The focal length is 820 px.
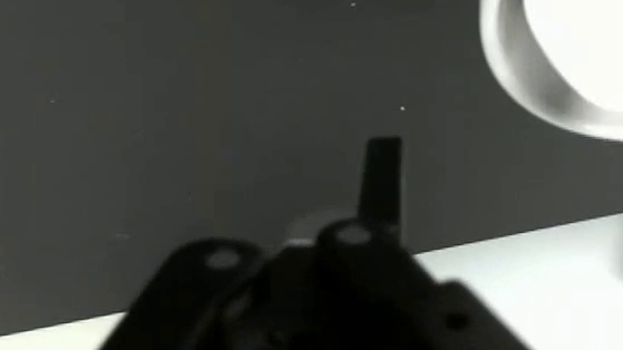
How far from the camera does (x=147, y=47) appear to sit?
1.233 ft

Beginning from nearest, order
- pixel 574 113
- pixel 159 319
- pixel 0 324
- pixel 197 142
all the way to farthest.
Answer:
pixel 159 319 → pixel 574 113 → pixel 197 142 → pixel 0 324

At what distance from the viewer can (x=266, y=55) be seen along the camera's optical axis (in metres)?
0.373

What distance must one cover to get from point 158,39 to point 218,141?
74 mm

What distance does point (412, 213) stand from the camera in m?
0.464

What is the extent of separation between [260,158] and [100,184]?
3.69 inches

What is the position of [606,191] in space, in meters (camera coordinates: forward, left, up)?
(0.431, -0.160, -0.009)

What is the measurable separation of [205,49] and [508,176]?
0.173 metres

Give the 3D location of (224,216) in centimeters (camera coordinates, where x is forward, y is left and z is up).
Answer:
(48.3, 4.9, -2.3)

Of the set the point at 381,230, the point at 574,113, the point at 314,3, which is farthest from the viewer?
the point at 314,3

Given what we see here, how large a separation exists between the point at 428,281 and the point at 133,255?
44.2 centimetres

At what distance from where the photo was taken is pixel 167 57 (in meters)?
0.380

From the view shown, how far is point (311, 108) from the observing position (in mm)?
400

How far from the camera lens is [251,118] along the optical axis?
41.0cm

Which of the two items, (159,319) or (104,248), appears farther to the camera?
(104,248)

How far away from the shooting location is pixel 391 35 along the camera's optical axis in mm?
355

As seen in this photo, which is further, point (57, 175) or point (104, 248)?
point (104, 248)

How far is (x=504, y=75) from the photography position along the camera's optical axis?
0.621ft

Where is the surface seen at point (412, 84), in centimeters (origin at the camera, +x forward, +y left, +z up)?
(38.0, -4.8, 4.3)

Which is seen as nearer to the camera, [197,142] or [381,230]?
[381,230]

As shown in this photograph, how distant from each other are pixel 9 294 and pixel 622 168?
1.323 feet

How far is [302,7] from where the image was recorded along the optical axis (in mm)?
346

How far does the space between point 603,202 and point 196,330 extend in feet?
1.244
